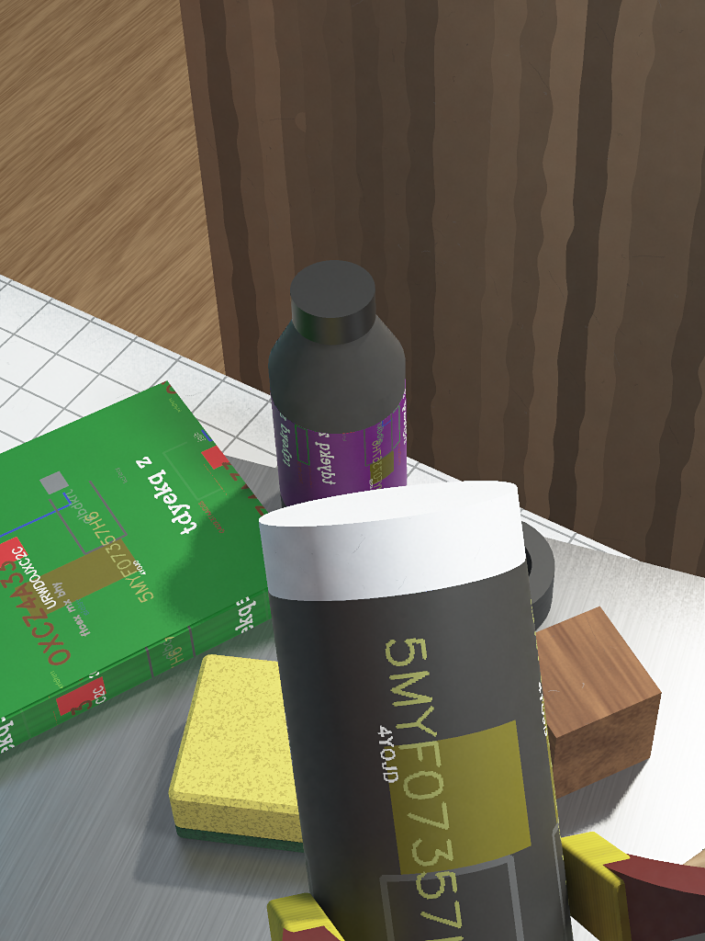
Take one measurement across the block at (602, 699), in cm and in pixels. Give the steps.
True span ~ 5.8 cm
Edge pixels: (591, 609), (612, 773)
Span in the image = sqrt((612 - 591)**2 + (773 - 609)**2) = 165 px
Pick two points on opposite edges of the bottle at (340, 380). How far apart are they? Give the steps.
True span ~ 4.9 cm
Edge pixels: (270, 387), (405, 374)
Span in the image = sqrt((405 - 270)**2 + (387 - 374)**2) = 136 px
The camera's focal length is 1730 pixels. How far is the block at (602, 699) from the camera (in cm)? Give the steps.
Distance from the camera = focal length * true span / span in the image = 1730 * 5.8 / 165 = 60.8 cm
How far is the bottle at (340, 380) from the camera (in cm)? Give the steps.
Distance from the camera = focal length * true span / span in the image = 1730 * 4.9 / 136 = 62.3 cm
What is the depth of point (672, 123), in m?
0.948
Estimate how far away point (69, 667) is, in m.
0.626
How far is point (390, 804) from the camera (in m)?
0.341
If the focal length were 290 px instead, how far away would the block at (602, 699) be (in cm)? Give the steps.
Distance from the camera = focal length * true span / span in the image = 290 * 5.8 / 165 = 10.2 cm
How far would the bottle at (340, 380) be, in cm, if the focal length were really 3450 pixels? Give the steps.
Distance from the camera = focal length * true span / span in the image = 3450 * 4.9 / 136 = 124.3 cm
